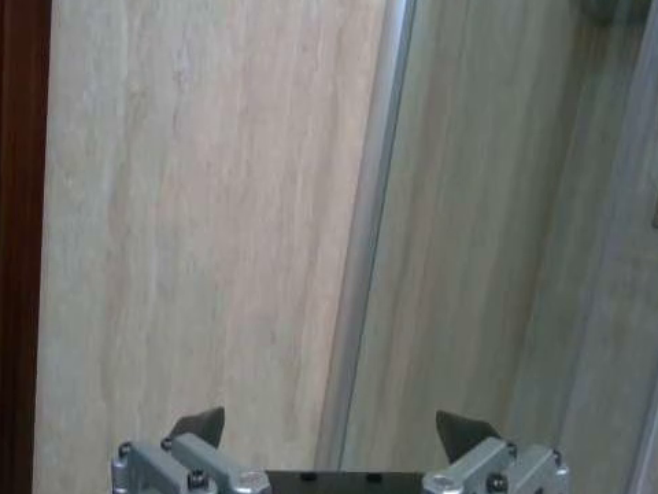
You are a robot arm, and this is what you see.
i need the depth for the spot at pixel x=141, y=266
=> 579 mm
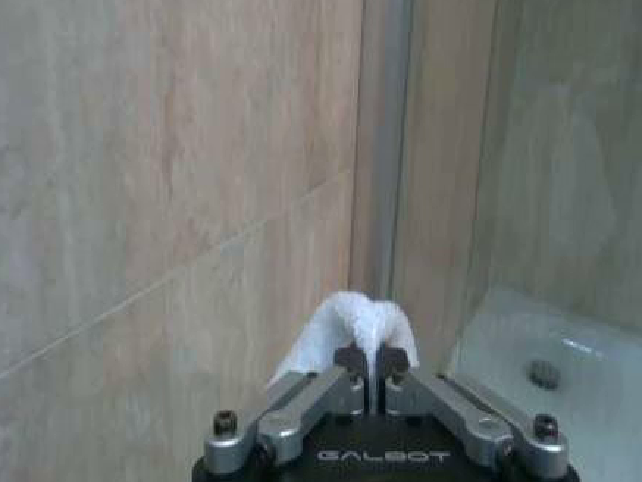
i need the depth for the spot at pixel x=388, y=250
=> 504 mm
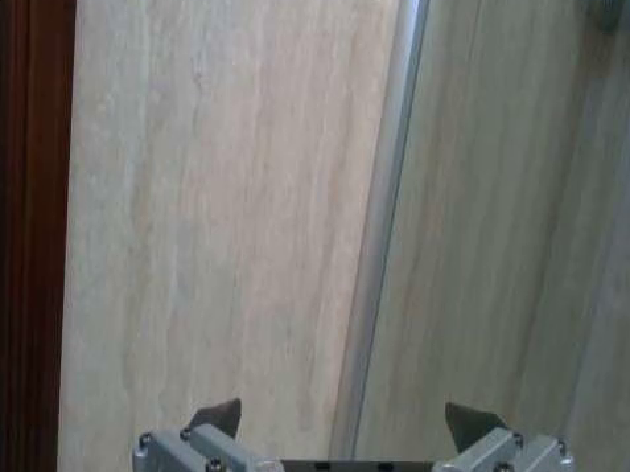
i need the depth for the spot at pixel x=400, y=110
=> 779 mm
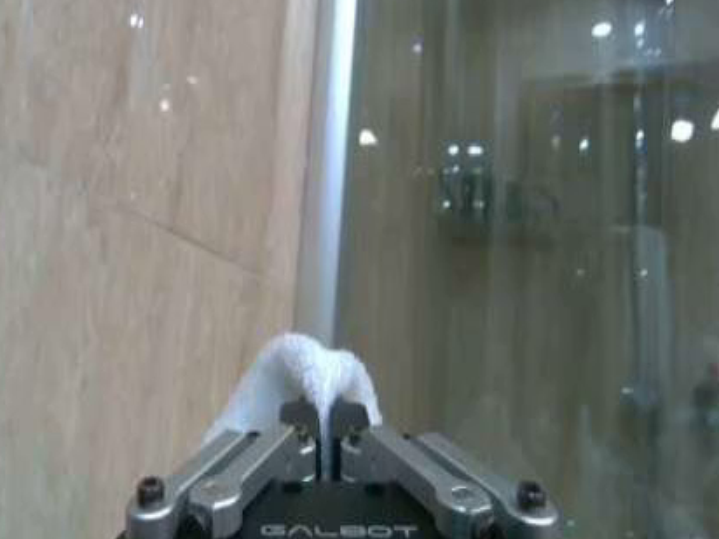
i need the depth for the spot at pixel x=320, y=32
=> 576 mm
